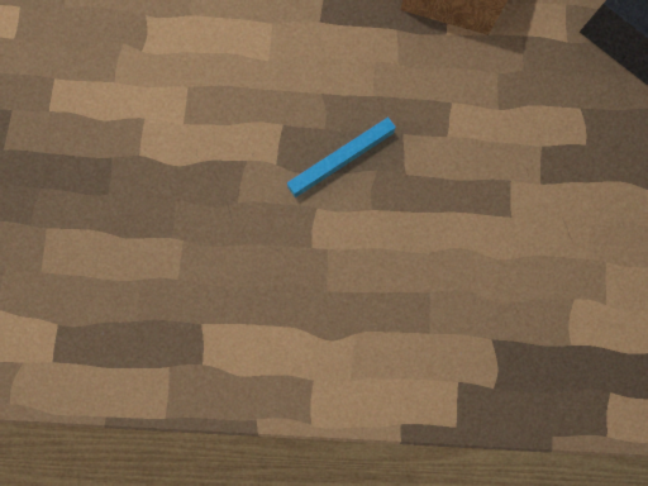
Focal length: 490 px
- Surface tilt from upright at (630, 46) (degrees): 0
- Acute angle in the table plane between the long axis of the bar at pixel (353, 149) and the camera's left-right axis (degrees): 35
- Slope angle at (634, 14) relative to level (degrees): 0
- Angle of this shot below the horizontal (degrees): 78
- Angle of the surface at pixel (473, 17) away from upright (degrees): 0
